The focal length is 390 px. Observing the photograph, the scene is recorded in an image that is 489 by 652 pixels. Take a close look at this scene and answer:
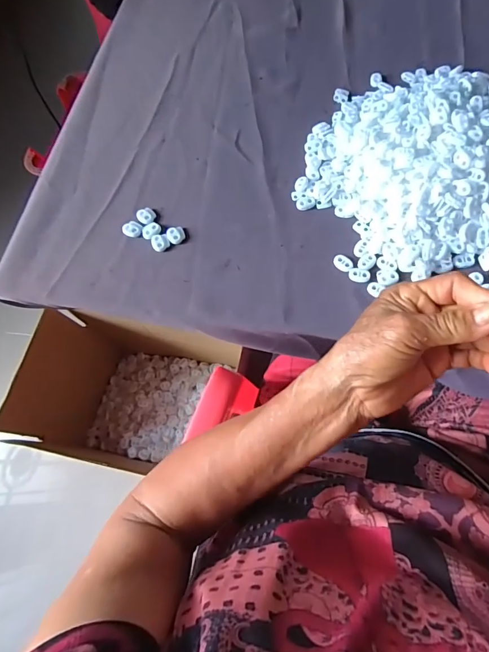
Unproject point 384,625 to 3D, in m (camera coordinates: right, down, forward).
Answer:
(0.080, 0.168, 0.222)

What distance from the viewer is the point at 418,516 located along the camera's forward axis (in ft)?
1.03

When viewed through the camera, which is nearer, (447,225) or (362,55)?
(447,225)

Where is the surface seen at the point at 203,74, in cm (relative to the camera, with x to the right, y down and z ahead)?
(-5.7, -36.4, 54.8)

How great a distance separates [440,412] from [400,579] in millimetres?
271

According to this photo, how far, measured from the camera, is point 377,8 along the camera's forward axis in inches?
21.93

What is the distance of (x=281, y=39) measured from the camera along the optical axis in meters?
0.55

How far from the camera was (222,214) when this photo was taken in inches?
18.33

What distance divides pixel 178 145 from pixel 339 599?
50.4 centimetres

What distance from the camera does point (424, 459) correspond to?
1.163 ft

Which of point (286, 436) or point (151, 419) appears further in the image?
point (151, 419)

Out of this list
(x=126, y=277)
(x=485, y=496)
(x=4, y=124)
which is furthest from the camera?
(x=4, y=124)

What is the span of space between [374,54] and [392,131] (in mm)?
193

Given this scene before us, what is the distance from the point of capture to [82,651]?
203 mm

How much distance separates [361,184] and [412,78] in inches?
8.16

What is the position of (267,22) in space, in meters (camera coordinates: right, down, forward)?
(0.036, -0.467, 0.568)

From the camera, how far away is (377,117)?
1.475ft

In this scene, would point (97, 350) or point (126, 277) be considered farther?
point (97, 350)

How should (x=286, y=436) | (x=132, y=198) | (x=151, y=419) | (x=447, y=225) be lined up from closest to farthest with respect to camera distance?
(x=286, y=436) → (x=447, y=225) → (x=132, y=198) → (x=151, y=419)

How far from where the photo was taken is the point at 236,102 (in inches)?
20.48

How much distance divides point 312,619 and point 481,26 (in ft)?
2.45

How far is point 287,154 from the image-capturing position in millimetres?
475

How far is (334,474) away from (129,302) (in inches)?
10.72
